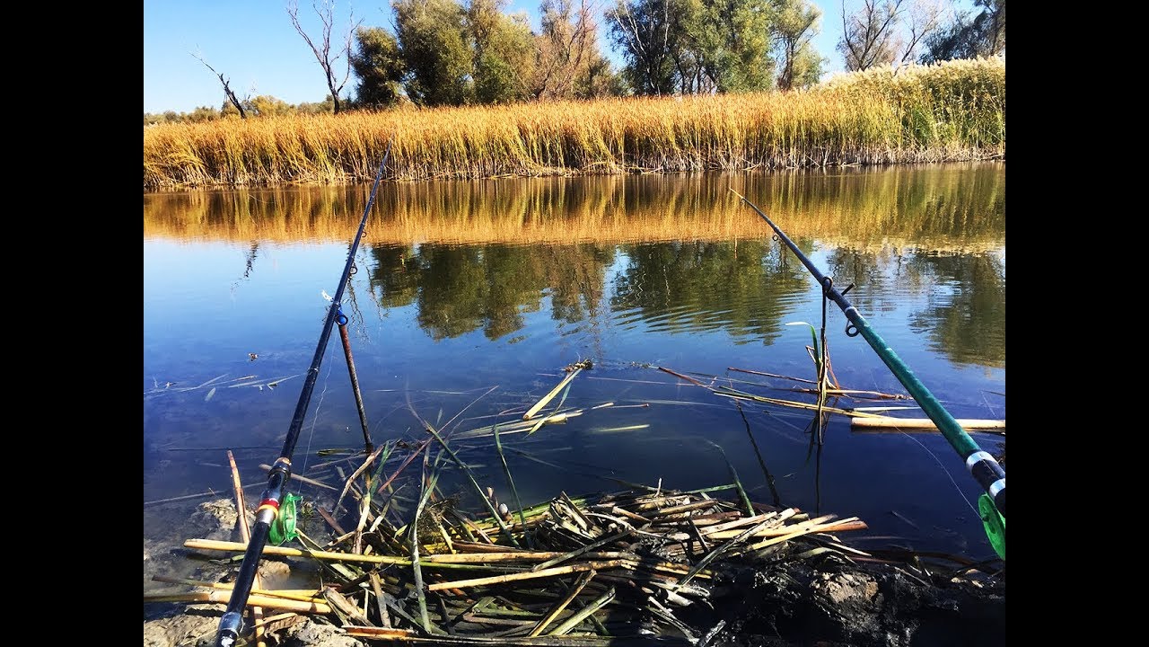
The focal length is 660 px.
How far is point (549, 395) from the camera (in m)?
3.594
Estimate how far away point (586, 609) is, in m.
1.932
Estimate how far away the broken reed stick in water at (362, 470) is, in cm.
285.4
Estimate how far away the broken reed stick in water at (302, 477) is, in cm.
285.4
